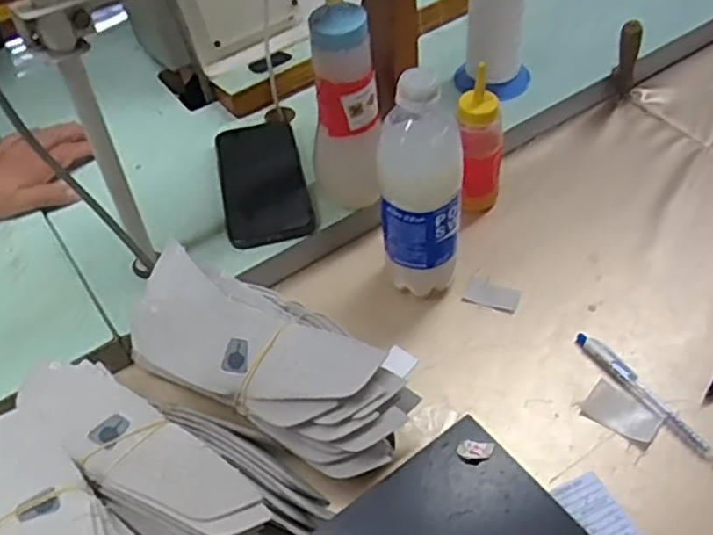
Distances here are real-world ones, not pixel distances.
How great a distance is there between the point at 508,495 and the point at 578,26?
761 mm

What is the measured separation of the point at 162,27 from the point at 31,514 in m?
0.529

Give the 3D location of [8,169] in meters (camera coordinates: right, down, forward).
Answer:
(-0.326, -0.091, 0.663)

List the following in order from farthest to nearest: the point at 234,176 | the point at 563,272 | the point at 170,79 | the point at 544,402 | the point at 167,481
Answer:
the point at 234,176 → the point at 170,79 → the point at 563,272 → the point at 544,402 → the point at 167,481

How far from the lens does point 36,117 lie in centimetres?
76.6

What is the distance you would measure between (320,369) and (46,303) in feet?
0.906

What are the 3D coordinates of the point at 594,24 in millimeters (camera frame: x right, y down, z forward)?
(352, -359, 1033)

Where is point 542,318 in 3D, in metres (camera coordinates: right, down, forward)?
(0.159, 0.044, 0.584)

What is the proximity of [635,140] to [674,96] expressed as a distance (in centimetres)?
8.8

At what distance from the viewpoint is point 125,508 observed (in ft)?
1.370

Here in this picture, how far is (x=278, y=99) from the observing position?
76.2 cm

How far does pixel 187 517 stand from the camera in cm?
40.8

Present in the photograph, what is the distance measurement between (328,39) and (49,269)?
0.316m

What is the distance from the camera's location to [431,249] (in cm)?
55.6

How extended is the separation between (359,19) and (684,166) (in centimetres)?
38.5

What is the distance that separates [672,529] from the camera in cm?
45.5

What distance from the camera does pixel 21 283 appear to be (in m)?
0.602

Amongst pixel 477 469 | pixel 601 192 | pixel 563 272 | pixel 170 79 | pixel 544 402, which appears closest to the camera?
pixel 477 469

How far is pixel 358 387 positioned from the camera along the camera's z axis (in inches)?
17.45

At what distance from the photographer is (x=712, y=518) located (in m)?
0.458

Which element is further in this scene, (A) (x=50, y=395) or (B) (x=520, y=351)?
(B) (x=520, y=351)

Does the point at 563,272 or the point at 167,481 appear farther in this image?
the point at 563,272

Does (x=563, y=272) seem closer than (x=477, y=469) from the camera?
No
